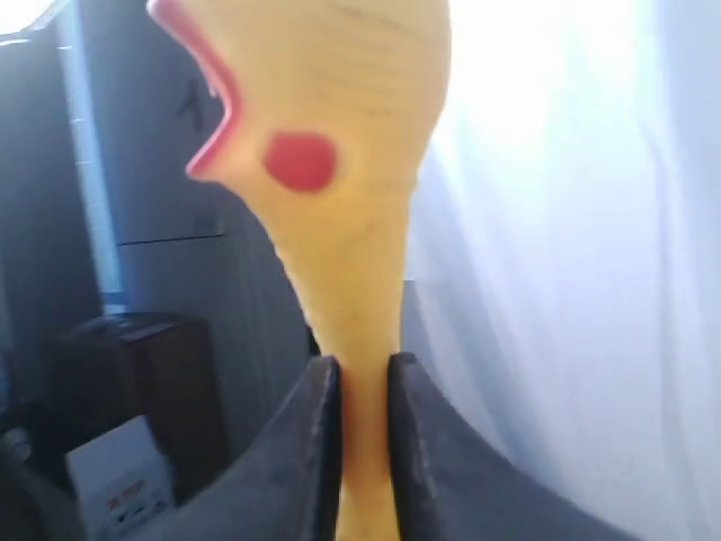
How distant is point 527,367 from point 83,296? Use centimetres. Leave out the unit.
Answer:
198.4
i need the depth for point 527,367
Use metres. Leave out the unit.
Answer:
0.684
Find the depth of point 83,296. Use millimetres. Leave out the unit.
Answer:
2194
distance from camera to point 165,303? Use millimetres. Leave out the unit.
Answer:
1910
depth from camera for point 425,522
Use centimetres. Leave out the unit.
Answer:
6.6
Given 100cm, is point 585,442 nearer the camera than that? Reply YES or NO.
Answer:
YES
